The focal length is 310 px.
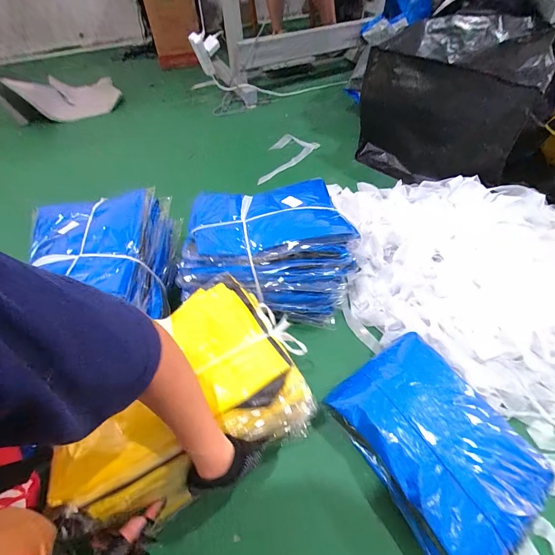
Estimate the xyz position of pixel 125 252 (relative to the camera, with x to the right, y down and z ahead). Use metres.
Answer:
(-0.306, -0.051, 0.633)

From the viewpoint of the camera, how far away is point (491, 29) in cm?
88.2

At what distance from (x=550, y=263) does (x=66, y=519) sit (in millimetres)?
964

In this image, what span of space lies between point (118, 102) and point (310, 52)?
3.564 ft

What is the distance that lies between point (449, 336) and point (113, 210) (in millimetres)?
759

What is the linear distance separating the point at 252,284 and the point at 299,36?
1.373 meters

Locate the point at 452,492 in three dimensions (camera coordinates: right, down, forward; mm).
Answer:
(258, 317, 459)

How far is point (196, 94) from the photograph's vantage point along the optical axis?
166.6cm

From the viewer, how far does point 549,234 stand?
0.736m

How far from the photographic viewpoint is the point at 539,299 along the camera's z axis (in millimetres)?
648

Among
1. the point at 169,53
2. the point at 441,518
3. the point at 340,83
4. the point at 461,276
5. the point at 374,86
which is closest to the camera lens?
the point at 441,518

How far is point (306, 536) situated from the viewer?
19.88 inches

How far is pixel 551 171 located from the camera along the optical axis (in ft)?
3.051

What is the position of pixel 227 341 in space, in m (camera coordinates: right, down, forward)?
(-0.080, 0.103, 0.504)

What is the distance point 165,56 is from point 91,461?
2.386 m

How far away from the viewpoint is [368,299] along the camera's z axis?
783 millimetres

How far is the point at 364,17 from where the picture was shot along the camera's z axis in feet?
5.277

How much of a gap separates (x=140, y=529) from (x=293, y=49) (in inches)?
71.55

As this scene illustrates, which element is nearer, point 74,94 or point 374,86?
point 374,86

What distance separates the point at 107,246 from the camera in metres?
0.650

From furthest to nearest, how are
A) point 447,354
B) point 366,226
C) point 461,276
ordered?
point 366,226, point 461,276, point 447,354

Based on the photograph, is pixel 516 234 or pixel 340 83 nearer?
pixel 516 234

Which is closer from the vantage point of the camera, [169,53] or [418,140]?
[418,140]
